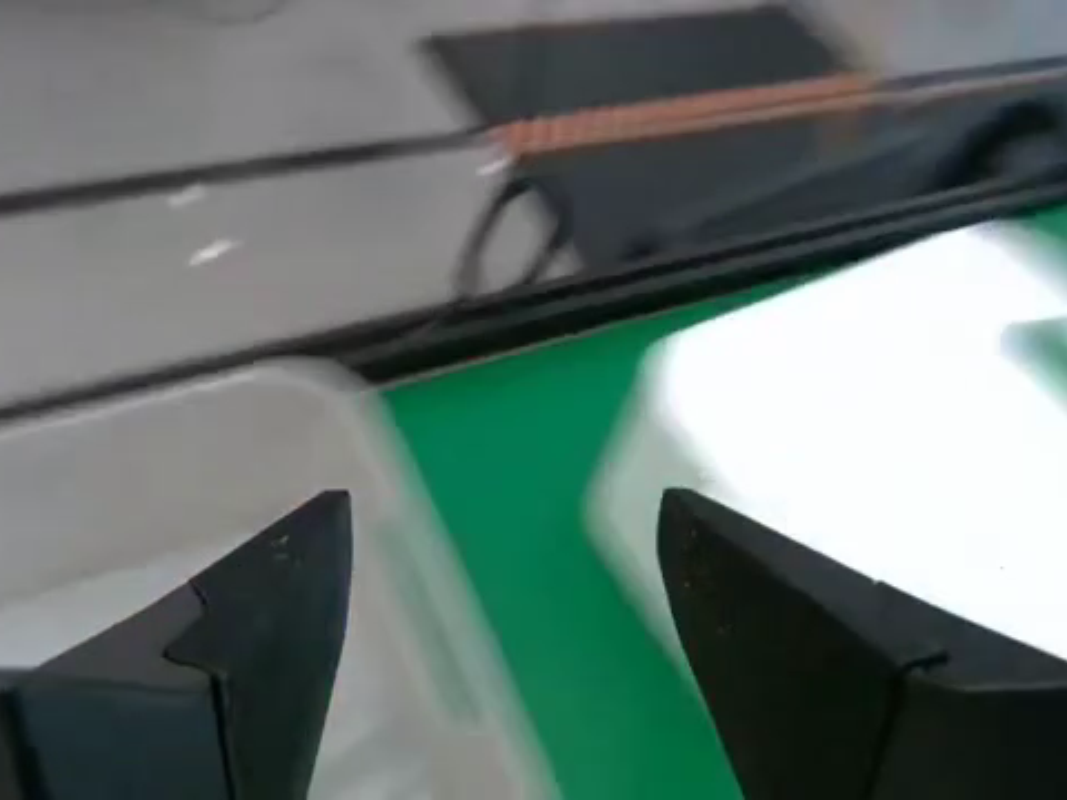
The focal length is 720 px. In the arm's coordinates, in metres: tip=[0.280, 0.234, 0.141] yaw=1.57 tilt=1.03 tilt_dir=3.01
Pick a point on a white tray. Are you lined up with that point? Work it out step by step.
White tray: at (876, 423)
Where the gripper would land, going straight down: (374, 754)
Error right in the image ≈ 0.146 m
Error up in the image ≈ 0.086 m
Image right, in the arm's axes = (cos(yaw), sin(yaw)) = (cos(1.57), sin(1.57)) = (0.001, 1.000)
Image up, in the arm's axes = (-sin(yaw), cos(yaw)) = (-1.000, 0.001)
Move = error right * image right + error up * image up = 0.146 * (0.001, 1.000) + 0.086 * (-1.000, 0.001) = (-0.086, 0.146) m
Target = tip + move = (0.280, 0.234) + (-0.086, 0.146) = (0.194, 0.380) m
Length of the move = sqrt((-0.086)^2 + 0.146^2) = 0.169 m
Lined up (within 0.02 m)? 0.169 >= 0.02, so no
